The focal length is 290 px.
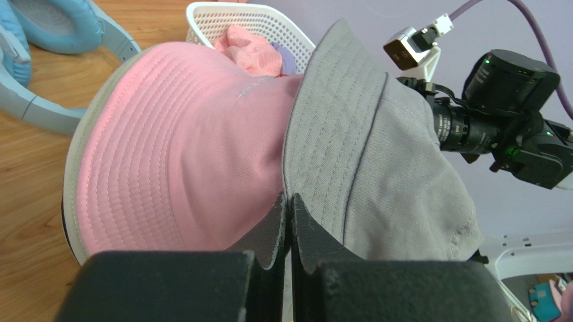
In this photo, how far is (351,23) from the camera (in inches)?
28.01

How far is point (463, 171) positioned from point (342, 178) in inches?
28.85

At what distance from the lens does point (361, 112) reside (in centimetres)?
16.7

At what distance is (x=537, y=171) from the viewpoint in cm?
32.3

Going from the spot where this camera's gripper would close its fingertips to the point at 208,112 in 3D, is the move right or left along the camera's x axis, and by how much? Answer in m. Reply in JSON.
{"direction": "left", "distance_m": 0.047}

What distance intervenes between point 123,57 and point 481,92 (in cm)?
46.3

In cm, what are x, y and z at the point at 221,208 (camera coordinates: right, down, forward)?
(-3.7, 2.4, 15.4)

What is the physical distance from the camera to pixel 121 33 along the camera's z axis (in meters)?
0.39

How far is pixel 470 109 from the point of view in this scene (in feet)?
1.09

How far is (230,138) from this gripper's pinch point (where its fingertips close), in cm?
4.6

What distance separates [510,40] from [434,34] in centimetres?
41.8

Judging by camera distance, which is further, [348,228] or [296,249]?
[348,228]

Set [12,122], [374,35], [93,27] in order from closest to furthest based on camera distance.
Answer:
[12,122], [93,27], [374,35]

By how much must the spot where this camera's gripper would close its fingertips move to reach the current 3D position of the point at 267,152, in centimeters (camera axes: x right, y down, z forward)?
(-1.1, -2.5, 0.1)

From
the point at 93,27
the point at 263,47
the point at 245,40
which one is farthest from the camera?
the point at 263,47

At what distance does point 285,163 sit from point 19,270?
27.2 cm

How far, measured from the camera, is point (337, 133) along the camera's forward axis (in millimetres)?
159

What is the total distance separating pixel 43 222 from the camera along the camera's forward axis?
0.903 ft

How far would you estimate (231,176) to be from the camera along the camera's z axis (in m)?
0.15

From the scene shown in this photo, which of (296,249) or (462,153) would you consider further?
(462,153)

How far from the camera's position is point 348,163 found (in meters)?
0.16

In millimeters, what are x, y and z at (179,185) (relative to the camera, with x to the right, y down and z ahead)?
(-62, 12, 162)

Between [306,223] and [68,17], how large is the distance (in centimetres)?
41.0

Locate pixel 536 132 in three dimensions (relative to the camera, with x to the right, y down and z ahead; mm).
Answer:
(275, -35, 321)

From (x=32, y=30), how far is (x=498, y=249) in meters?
0.72

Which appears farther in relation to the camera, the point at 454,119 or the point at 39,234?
the point at 454,119

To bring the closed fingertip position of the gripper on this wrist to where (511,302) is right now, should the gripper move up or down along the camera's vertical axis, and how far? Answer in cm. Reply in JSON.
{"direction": "down", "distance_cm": 37.0}
